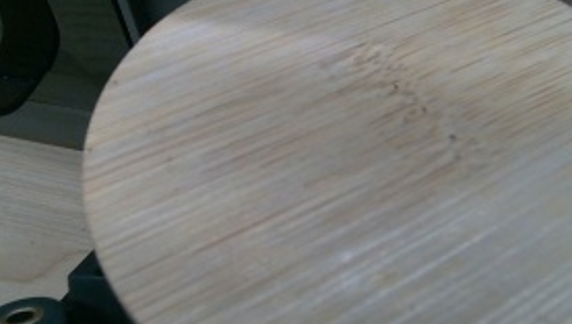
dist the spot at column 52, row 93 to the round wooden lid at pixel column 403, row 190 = 11.6 cm
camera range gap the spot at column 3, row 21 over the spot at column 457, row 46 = 5.7 cm
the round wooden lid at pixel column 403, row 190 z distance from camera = 4.3 cm
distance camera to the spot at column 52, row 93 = 12.7 cm
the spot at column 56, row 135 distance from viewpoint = 15.3 cm
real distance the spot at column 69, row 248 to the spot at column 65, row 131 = 3.8 cm
